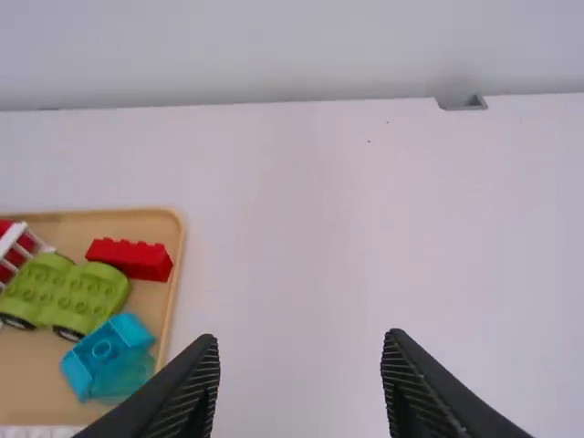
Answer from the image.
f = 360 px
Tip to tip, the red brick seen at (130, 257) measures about 3in.
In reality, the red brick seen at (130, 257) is 1in wide.
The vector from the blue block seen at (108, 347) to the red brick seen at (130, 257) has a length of 3in.
